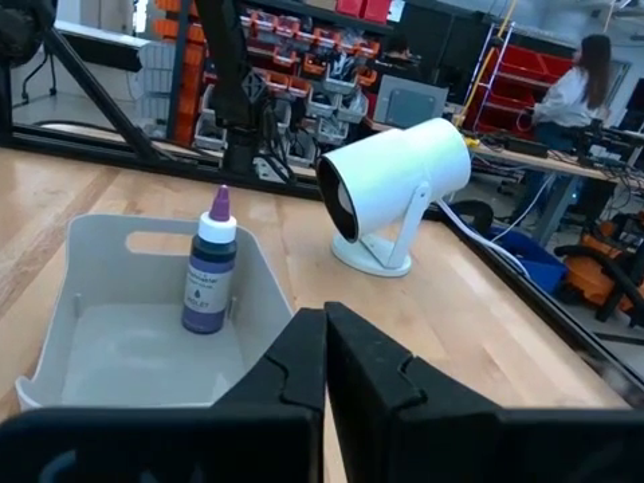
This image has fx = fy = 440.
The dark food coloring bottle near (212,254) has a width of 1.2 inches.
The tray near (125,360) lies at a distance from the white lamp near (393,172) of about 12.5 inches.
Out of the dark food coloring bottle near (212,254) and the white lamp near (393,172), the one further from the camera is the white lamp.
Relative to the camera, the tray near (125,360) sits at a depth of 12.1 inches.
